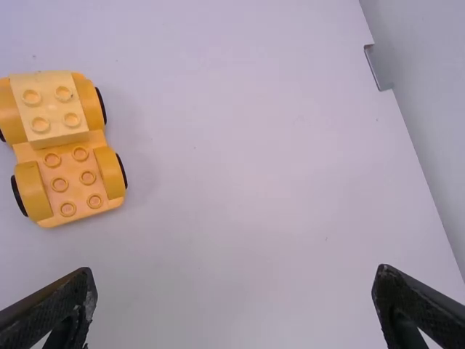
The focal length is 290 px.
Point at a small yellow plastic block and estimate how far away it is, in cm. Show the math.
Pixel: (52, 115)
Endpoints: (38, 72), (61, 144)
Size in pixels = √((61 - 38)² + (144 - 72)²) = 76 px
Real size ≈ 4.3 cm
Depth = focal length × real size / size in pixels = 290 × 4.3 / 76 = 16.4 cm
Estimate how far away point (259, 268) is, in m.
0.248
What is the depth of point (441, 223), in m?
0.391
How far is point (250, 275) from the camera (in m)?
0.243
